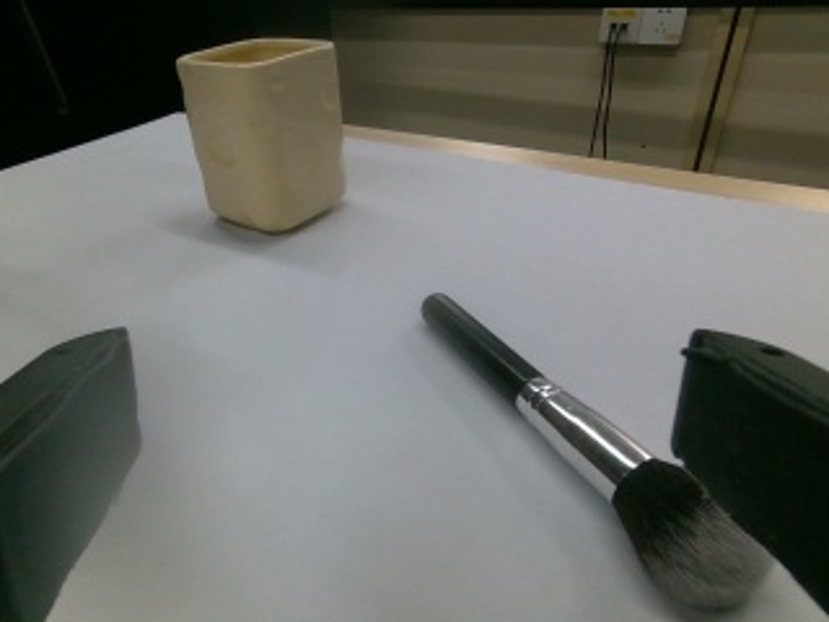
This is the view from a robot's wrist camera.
**Question:** how wide the silver ferrule is? A rough figure will do.
**Answer:** Roughly 19 millimetres.

**Question:** The silver ferrule — how long is it? A rough figure will do.
**Answer:** Roughly 47 millimetres.

**Question:** What's the minimum gripper opening that fits around the cream square cup? A rough figure will do.
**Answer:** Roughly 98 millimetres.

**Question:** whats closer to the camera the black-handled makeup brush or the cream square cup
**Answer:** The black-handled makeup brush.

